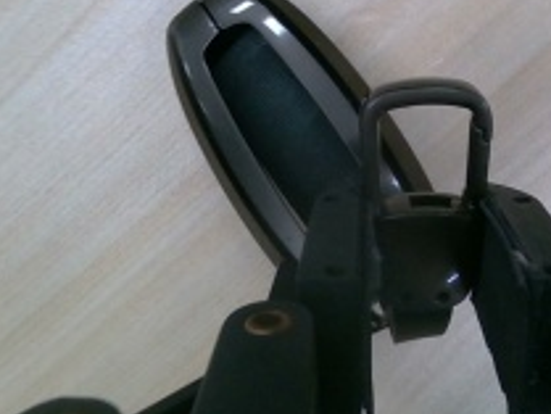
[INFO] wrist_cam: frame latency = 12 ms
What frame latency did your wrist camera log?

The logged frame latency was 12 ms.

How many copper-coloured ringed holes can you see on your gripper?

I can see one copper-coloured ringed hole.

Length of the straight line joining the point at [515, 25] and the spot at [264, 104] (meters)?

0.074 metres

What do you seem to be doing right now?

Reaching for or handling an object

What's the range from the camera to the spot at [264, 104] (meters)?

0.122 metres

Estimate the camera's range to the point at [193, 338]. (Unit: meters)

0.173 metres

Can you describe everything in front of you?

A dark, glossy, elongated object with rounded sides and a darker recessed middle lies on a pale surface with a wood grain. My black gripper parts fill much of the lower right, with a dark loop standing up from them. Nothing else is clearly visible on the surface.

